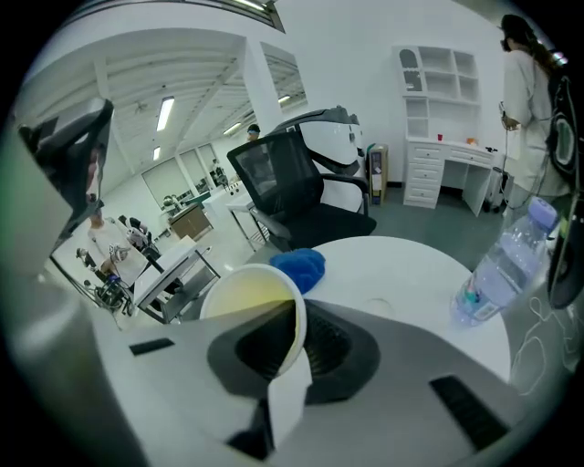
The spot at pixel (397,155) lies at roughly 147.9 cm from the camera.
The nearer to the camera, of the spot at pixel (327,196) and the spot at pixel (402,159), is the spot at pixel (327,196).
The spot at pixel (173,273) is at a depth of 79.3 cm.
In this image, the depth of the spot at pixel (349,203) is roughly 102.4 cm.
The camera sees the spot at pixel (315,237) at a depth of 70.1 cm.
